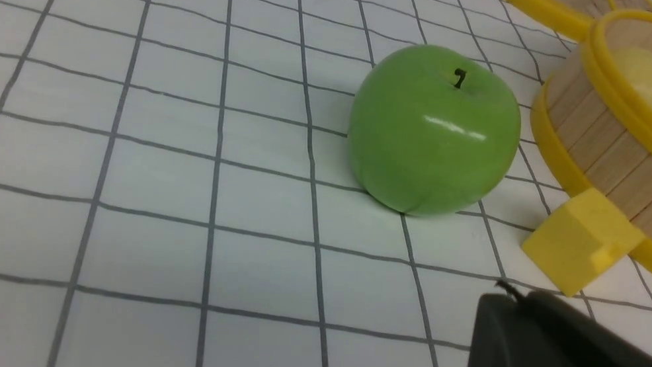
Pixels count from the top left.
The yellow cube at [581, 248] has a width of 0.048 meters.
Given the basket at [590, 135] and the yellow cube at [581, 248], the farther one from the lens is the basket.
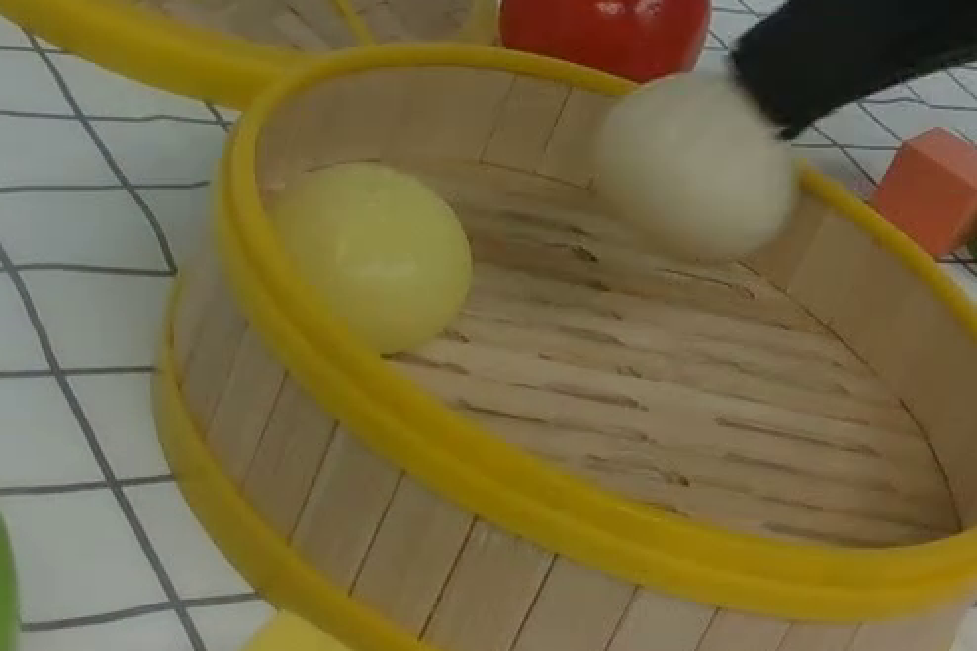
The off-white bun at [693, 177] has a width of 0.057 meters.
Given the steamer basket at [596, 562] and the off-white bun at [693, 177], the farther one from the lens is the off-white bun.
